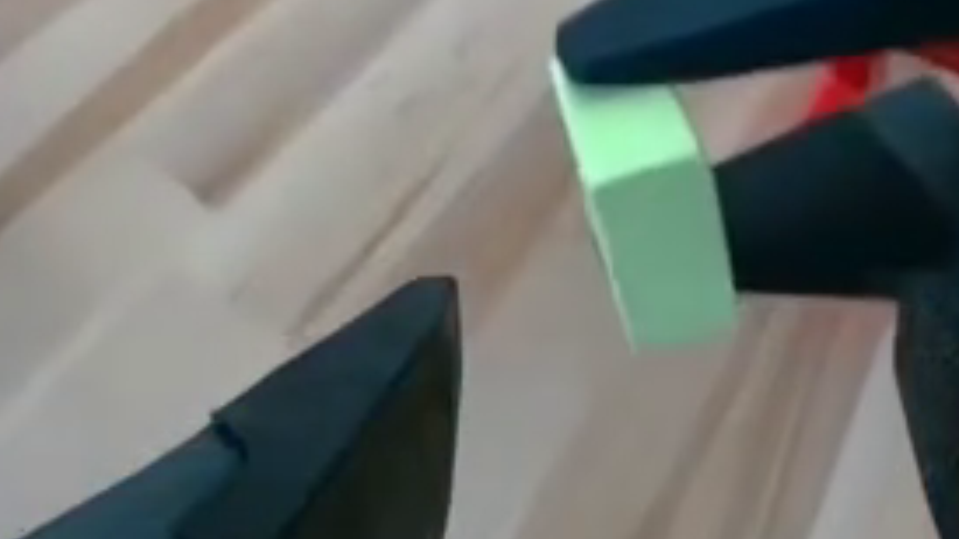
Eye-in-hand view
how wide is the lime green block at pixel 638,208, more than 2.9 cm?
Nope.

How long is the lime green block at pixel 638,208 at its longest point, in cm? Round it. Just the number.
3

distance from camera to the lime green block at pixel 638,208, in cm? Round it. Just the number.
14

